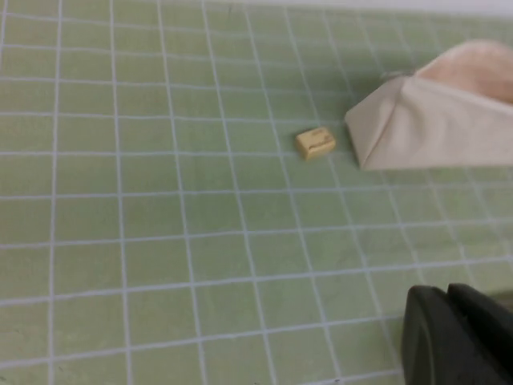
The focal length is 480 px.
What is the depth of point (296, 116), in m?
0.487
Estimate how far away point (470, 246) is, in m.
0.437
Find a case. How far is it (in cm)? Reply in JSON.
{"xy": [425, 120], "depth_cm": 40.3}
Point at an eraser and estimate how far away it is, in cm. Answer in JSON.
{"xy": [314, 143], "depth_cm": 46.3}
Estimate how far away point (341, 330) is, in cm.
37.1
